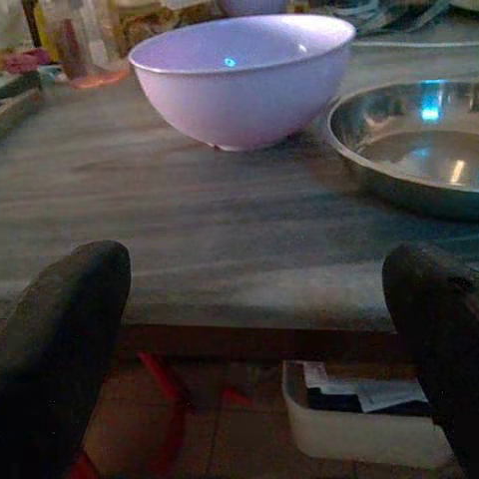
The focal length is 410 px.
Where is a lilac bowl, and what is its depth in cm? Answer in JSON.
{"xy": [240, 75], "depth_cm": 19.9}
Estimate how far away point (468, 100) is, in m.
0.24
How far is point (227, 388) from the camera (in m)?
0.91
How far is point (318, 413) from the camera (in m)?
0.62
